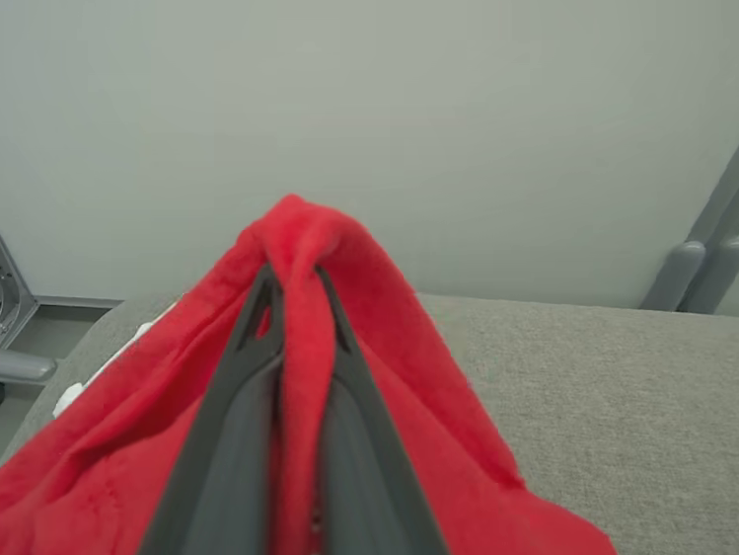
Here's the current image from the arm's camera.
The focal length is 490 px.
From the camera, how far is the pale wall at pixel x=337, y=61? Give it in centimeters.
about 41.5 centimetres
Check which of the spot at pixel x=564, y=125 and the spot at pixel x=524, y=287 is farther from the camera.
the spot at pixel x=524, y=287
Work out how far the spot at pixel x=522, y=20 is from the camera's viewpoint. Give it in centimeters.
about 42.4 centimetres
